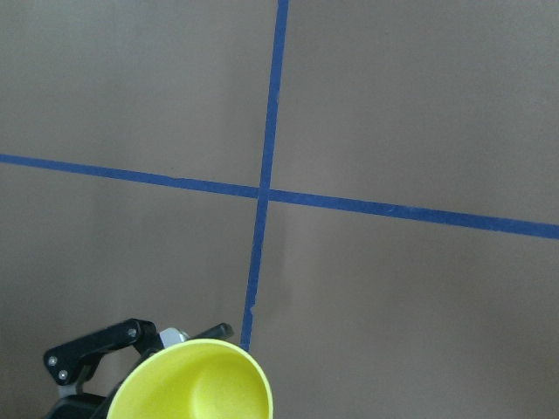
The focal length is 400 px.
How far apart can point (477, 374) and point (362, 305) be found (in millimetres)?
95

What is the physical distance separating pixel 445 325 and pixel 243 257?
0.573 ft

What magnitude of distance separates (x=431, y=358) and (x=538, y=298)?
0.285 ft

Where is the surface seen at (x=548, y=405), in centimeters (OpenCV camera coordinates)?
(18.8, 13.8, 27.9)

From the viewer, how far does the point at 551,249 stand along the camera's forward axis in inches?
10.96

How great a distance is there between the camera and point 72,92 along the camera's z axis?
1.436 ft

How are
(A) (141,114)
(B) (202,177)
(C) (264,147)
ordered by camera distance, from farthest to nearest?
(A) (141,114)
(B) (202,177)
(C) (264,147)

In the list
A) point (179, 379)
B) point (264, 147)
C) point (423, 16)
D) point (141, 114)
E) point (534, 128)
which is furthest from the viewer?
point (141, 114)

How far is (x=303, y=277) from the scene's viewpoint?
0.343 metres

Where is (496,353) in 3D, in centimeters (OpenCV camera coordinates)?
(15.7, 10.6, 29.1)

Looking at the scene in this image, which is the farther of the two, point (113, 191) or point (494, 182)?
point (113, 191)

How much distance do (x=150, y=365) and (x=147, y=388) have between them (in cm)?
1.3

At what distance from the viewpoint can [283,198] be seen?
0.350 meters

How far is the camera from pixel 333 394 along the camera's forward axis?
1.097ft

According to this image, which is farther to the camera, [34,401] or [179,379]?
[34,401]

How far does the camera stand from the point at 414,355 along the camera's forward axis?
1.022 feet

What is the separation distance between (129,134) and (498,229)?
344 millimetres

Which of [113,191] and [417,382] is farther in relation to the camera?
[113,191]

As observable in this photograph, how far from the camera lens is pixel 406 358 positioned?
1.029 feet

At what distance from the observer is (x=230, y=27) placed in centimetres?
36.9

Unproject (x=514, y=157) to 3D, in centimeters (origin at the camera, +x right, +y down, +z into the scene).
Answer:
(16.7, -3.6, 28.6)

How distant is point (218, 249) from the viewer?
0.373m

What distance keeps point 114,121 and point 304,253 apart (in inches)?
9.53
